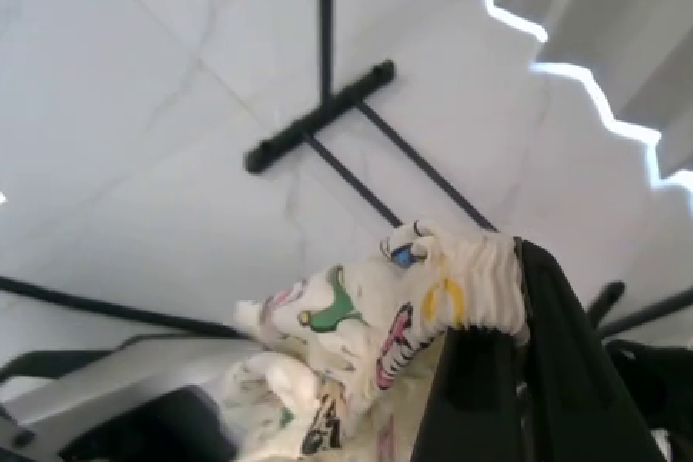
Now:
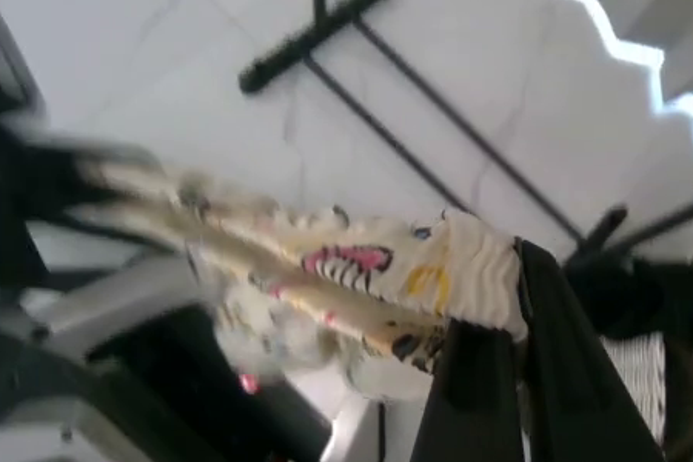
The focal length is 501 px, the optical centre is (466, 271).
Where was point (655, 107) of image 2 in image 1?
[651, 180]
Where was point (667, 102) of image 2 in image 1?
[663, 177]
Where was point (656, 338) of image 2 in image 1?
[660, 433]
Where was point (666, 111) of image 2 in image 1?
[662, 185]
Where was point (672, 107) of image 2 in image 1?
[668, 181]
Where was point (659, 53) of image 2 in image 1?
[654, 132]
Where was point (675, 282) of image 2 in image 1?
[675, 374]
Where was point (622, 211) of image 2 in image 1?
[620, 286]
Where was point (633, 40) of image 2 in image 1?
[629, 121]
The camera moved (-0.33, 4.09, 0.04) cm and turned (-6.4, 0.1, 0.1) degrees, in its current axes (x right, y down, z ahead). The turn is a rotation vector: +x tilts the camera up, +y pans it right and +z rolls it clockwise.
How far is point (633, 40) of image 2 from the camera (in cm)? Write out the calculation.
Same point in image 1: (629, 121)
Lens distortion: small
With the camera's turn undone = (629, 121) rotated by (6.4, -0.1, -0.1) degrees = (634, 57)
Shift in y = 57 - 40 = 17 px
Pixels from centre = 57 - 271 = -214 px
Depth = (focal length · move down - pixels from centre · move ahead) / shift = (501 · 4.09 - (-214) · 0.04) / 17 = (2049.09 - (-8.56)) / 17 = 2057.65 / 17 = 121.0 cm
